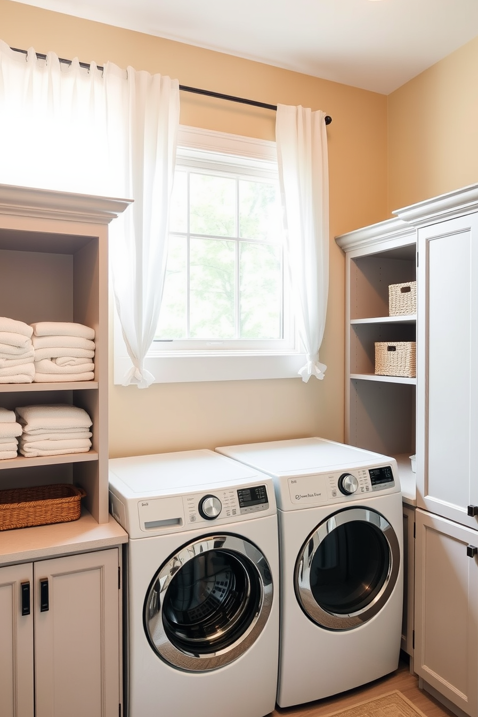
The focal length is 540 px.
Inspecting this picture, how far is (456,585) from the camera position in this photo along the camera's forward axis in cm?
198

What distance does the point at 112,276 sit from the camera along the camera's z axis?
7.35 ft

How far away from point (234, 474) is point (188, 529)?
0.33 meters

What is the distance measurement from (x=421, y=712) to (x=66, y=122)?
106 inches

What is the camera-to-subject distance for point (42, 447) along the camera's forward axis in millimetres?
1787

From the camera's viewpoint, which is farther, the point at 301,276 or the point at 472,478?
the point at 301,276

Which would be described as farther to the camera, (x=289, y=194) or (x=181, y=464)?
(x=289, y=194)

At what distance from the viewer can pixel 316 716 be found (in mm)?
1994

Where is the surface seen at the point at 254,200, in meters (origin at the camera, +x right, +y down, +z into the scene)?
(0.08, -0.80, 2.72)

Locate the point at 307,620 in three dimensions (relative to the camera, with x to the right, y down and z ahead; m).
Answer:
(0.26, 0.98, 1.99)

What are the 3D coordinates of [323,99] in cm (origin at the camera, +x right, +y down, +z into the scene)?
(44, -135, 283)

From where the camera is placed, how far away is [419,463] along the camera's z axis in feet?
7.09

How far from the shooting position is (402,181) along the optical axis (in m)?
2.94

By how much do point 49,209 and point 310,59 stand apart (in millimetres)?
1635

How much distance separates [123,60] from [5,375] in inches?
58.4

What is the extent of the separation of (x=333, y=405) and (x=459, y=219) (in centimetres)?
122

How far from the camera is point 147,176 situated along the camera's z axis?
2.27m

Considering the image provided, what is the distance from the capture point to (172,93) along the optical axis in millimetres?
2354

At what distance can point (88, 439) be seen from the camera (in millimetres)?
1883

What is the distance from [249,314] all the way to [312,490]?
3.38ft

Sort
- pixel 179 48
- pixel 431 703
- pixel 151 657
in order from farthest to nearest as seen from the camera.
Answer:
pixel 179 48 > pixel 431 703 > pixel 151 657

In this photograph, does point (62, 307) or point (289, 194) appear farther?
point (289, 194)

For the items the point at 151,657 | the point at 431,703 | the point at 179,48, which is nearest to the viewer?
the point at 151,657
